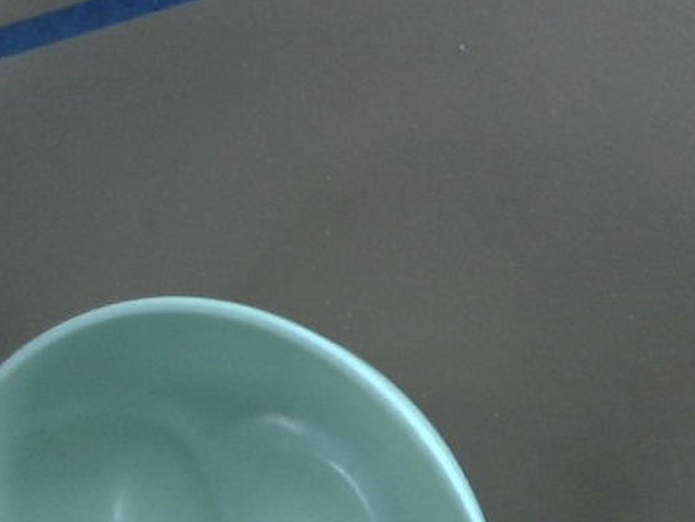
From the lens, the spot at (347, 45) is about 20.8 centimeters away.
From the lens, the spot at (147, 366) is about 19.2 centimeters away.
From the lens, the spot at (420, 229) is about 20.0 centimeters away.
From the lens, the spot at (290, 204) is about 21.1 centimeters away.
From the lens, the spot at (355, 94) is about 20.7 centimeters away.
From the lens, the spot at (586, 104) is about 18.9 centimeters away.
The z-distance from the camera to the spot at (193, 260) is 21.9 centimeters.
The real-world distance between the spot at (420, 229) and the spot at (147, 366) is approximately 7.9 centimeters.
